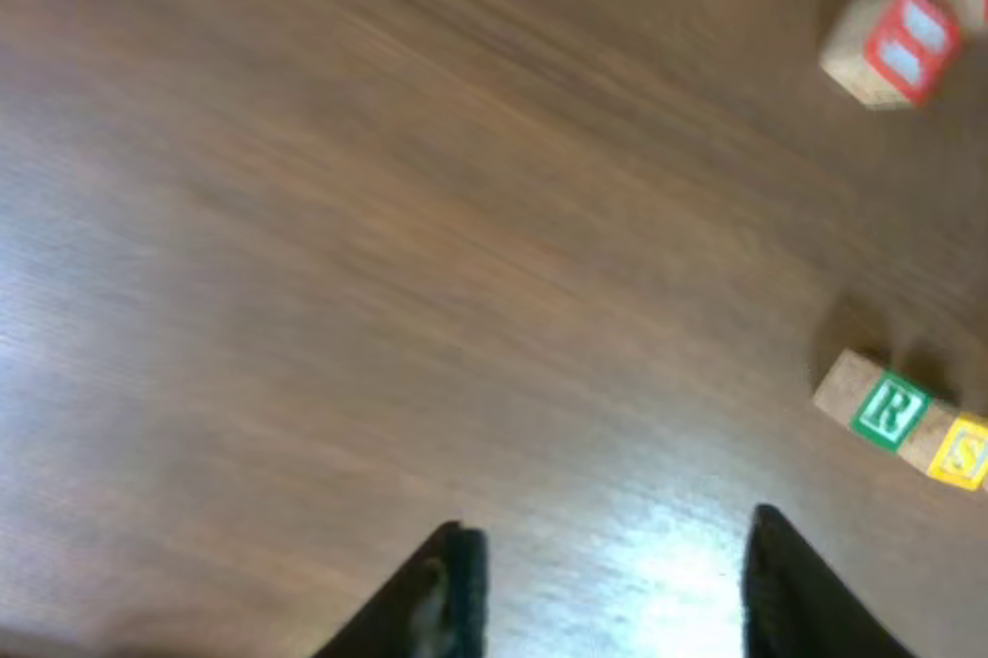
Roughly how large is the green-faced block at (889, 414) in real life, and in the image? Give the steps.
Real size ≈ 3.0 cm
Edge pixels: (872, 440), (910, 383)
Size in the image = √((910 − 872)² + (440 − 383)²) = 69 px
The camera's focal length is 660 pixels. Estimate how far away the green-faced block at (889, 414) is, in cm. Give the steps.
Distance from the camera = focal length × real size ÷ size in the image = 660 × 3.0 ÷ 69 = 28.7 cm
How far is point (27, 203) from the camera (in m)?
0.231
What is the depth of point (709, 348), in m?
0.293
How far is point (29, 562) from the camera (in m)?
0.266
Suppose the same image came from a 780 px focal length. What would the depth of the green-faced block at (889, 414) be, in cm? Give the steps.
Distance from the camera = focal length × real size ÷ size in the image = 780 × 3.0 ÷ 69 = 33.9 cm
